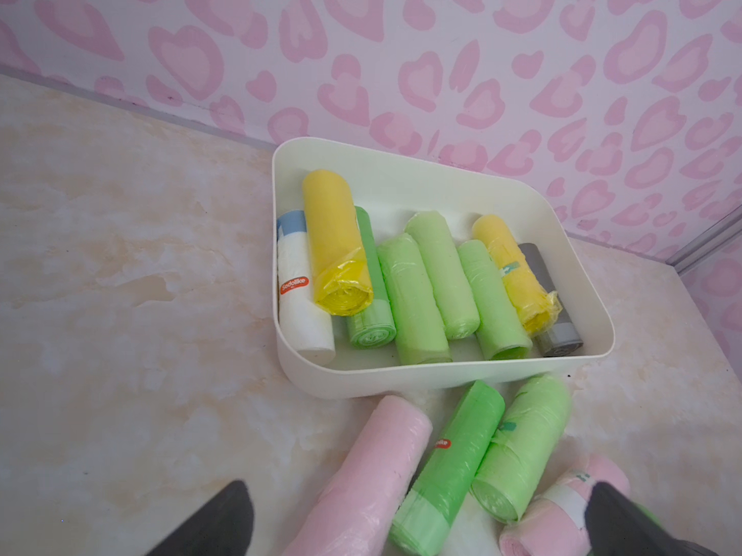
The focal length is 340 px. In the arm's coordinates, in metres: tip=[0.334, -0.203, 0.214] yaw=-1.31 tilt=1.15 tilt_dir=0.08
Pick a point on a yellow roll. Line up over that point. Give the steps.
Yellow roll: at (338, 262)
Going straight down, the gripper lands at: (321, 543)
Error right in the image ≈ -0.023 m (as if seen from straight overhead; perspective puts the point's pixel right of the landing spot)
Error up in the image ≈ 0.173 m
Image right, in the arm's axes = (cos(yaw), sin(yaw)) = (cos(-1.31), sin(-1.31)) = (0.258, -0.966)
Image up, in the arm's axes = (-sin(yaw), cos(yaw)) = (0.966, 0.258)
Move = error right × image right + error up × image up = -0.023 × (0.258, -0.966) + 0.173 × (0.966, 0.258) = (0.161, 0.067) m
New position = tip + move = (0.334, -0.203) + (0.161, 0.067) = (0.495, -0.136) m
Length of the move = √(0.161² + 0.067²) = 0.174 m
Lined up already (within 0.02 m)? 0.174 ≥ 0.02, so no
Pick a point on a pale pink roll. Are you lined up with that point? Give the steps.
Pale pink roll: at (546, 547)
Going straight down, the gripper lands at: (321, 543)
Error right in the image ≈ 0.170 m
Error up in the image ≈ 0.001 m
Image right, in the arm's axes = (cos(yaw), sin(yaw)) = (cos(-1.31), sin(-1.31)) = (0.258, -0.966)
Image up, in the arm's axes = (-sin(yaw), cos(yaw)) = (0.966, 0.258)
Move = error right × image right + error up × image up = 0.170 × (0.258, -0.966) + 0.001 × (0.966, 0.258) = (0.045, -0.164) m
New position = tip + move = (0.334, -0.203) + (0.045, -0.164) = (0.379, -0.367) m
Length of the move = √(0.045² + (-0.164)²) = 0.170 m
Lined up (within 0.02 m)? 0.170 ≥ 0.02, so no
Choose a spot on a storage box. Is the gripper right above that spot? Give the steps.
Storage box: at (400, 186)
Going straight down, the gripper lands at: (321, 543)
Error right in the image ≈ 0.037 m
Error up in the image ≈ 0.355 m
Image right, in the arm's axes = (cos(yaw), sin(yaw)) = (cos(-1.31), sin(-1.31)) = (0.258, -0.966)
Image up, in the arm's axes = (-sin(yaw), cos(yaw)) = (0.966, 0.258)
Move = error right × image right + error up × image up = 0.037 × (0.258, -0.966) + 0.355 × (0.966, 0.258) = (0.352, 0.056) m
New position = tip + move = (0.334, -0.203) + (0.352, 0.056) = (0.686, -0.147) m
Length of the move = √(0.352² + 0.056²) = 0.356 m
Lined up (within 0.02 m)? 0.356 ≥ 0.02, so no
